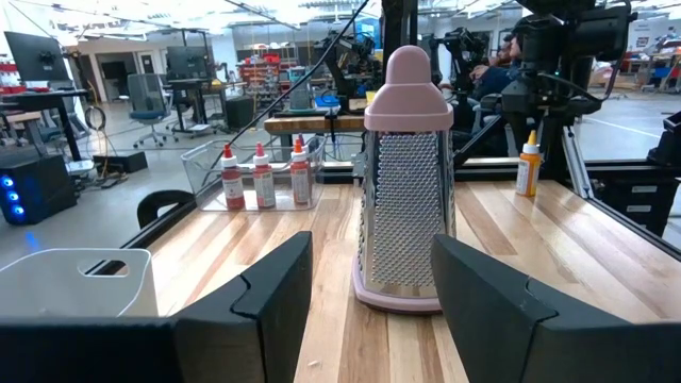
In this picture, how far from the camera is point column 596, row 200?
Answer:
61.3 centimeters
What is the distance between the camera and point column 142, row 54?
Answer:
422.5 centimeters
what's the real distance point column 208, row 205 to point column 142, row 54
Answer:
454.8 centimeters
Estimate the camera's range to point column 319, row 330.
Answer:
34.3 centimeters
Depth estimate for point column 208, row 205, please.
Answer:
67.0 centimeters
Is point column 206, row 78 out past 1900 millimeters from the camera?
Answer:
yes
